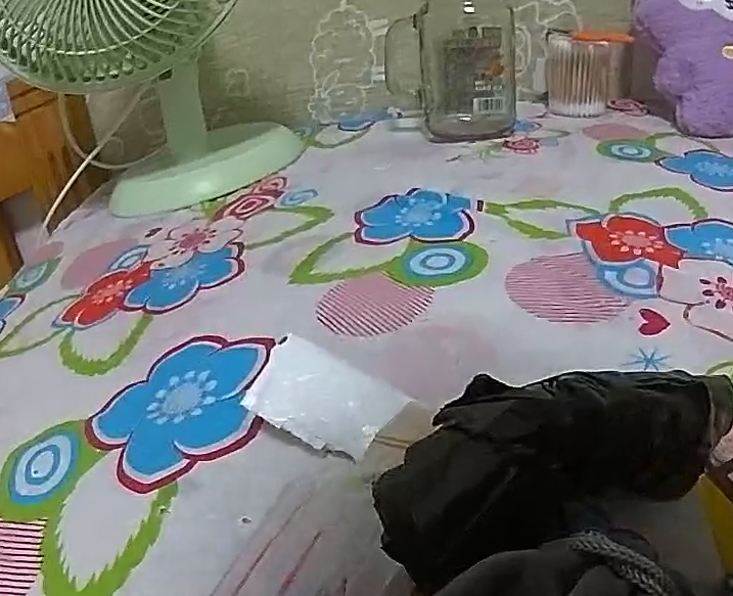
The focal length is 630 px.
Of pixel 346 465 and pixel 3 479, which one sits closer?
pixel 346 465

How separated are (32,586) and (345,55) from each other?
21.19 inches

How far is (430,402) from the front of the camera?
0.215 metres

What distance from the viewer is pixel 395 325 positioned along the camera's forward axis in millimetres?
264

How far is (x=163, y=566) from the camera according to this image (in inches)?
6.88

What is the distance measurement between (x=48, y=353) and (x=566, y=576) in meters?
0.300

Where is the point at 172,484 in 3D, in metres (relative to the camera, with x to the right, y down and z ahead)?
(-0.070, 0.060, 0.206)

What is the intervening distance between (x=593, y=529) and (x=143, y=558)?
13.8 cm

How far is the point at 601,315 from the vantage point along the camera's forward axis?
24.7 cm

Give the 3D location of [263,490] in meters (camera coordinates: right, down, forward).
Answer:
(-0.035, 0.059, 0.194)

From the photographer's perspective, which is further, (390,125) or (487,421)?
(390,125)

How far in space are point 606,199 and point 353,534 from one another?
28.0 cm

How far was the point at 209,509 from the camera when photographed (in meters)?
0.192

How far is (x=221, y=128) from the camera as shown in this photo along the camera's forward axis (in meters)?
0.627

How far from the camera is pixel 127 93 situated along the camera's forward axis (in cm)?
60.6

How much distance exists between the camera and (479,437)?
0.409 ft

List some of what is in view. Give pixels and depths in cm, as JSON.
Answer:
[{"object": "flowered tablecloth", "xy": [170, 555], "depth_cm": 17.8}, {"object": "black plastic bag", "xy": [556, 453], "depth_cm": 12.3}]

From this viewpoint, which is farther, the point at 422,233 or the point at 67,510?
the point at 422,233
